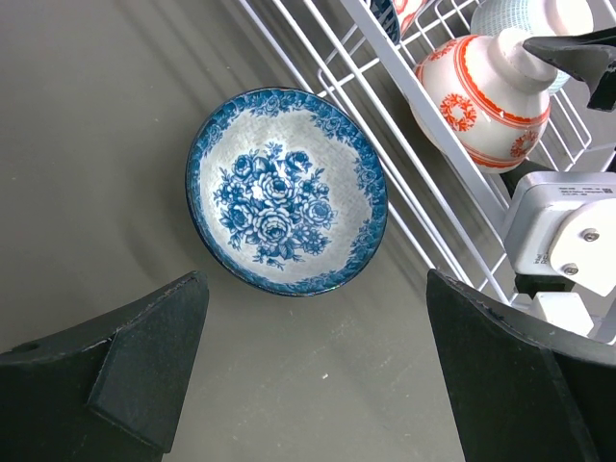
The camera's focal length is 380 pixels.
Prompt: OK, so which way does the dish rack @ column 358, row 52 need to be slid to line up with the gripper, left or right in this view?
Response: Left

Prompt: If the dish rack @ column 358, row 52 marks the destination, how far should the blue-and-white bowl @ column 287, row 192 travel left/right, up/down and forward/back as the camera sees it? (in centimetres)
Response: Right 5.5 cm, up 12.2 cm and forward 5.5 cm

